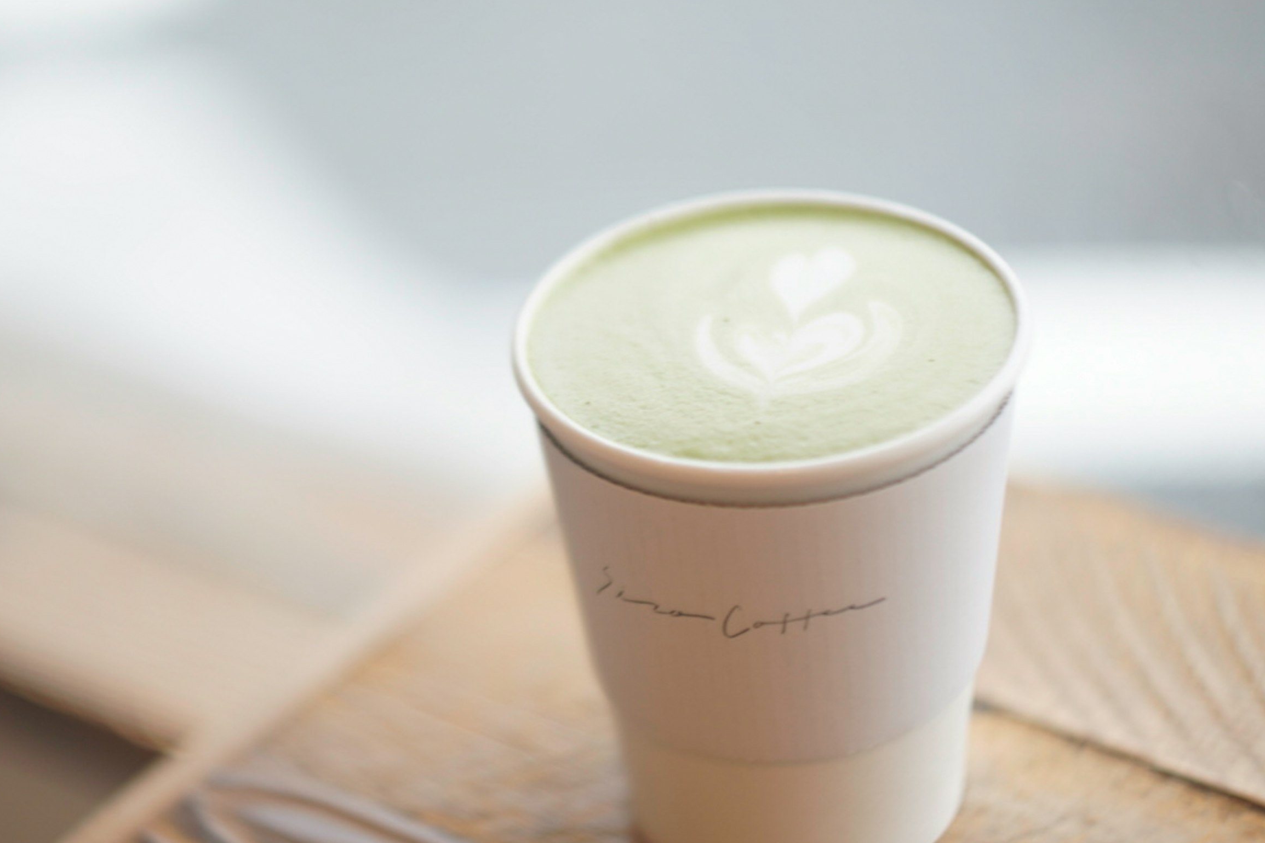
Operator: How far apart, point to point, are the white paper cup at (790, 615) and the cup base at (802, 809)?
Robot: 5.1 cm.
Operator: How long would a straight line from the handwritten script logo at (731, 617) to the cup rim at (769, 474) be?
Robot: 3.2 cm.
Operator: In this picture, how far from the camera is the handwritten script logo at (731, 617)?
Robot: 36.6 cm.
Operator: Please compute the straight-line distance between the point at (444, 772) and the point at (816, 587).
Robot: 12.3 cm.
